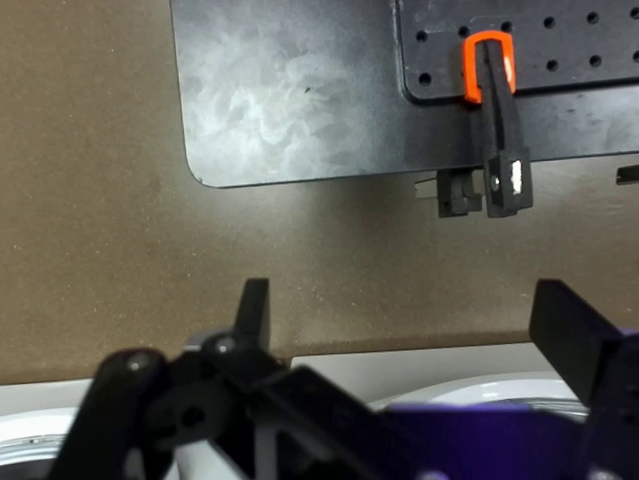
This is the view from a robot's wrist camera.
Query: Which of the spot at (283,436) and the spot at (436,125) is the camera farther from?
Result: The spot at (436,125)
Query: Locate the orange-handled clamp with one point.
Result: (498,100)
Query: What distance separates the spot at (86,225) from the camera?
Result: ~1.079 m
